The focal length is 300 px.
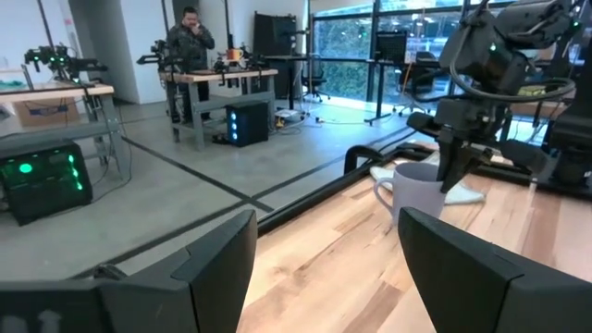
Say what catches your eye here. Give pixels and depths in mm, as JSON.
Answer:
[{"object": "pale mug", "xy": [416, 190], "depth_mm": 446}]

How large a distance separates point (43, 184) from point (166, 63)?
1745 millimetres

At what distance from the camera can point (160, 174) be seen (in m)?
2.781

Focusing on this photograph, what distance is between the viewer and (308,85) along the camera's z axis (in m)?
5.474

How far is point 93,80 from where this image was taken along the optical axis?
2508 mm

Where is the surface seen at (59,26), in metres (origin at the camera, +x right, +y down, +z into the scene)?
(-3.459, -2.069, 4.286)

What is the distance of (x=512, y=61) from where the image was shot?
1.285 ft

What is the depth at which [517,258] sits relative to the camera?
0.067 metres

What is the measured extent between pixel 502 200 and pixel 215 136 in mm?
3363

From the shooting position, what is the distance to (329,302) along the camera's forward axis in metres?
0.361

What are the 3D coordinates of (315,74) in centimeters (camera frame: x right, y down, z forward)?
(31.3, -177.6, 559.6)

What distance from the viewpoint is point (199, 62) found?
3330mm

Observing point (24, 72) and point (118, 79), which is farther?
point (118, 79)

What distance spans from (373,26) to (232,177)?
140.18 inches

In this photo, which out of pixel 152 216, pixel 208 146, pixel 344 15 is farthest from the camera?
pixel 344 15

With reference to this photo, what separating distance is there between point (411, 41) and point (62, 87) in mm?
3480

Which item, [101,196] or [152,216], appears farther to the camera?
[101,196]

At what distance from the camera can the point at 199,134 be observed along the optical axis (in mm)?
3279
